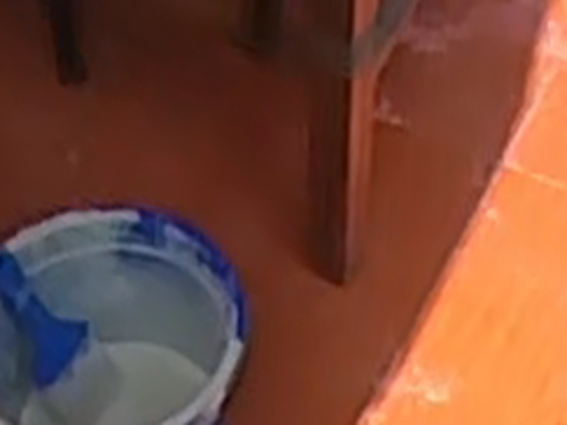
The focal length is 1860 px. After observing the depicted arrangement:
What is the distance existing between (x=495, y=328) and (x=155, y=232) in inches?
15.39

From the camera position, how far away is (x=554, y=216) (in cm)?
187.2

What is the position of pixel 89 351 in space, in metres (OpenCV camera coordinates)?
(-0.176, 0.127, 1.723)

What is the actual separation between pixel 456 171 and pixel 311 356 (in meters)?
0.25

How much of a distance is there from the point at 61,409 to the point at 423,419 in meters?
0.33

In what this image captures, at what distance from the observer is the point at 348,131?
5.994 feet

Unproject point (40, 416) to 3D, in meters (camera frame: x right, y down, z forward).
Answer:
(-0.215, 0.182, 1.687)

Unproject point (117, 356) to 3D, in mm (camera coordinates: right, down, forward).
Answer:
(-152, 133, 1743)

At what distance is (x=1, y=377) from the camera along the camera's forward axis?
165.6cm

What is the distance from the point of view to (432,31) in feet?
6.53

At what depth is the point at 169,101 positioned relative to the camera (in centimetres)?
175.9

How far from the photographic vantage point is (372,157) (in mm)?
1848

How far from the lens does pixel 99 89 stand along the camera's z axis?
5.814 feet

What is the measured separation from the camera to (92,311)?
1767 millimetres

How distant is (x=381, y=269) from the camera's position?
6.104ft
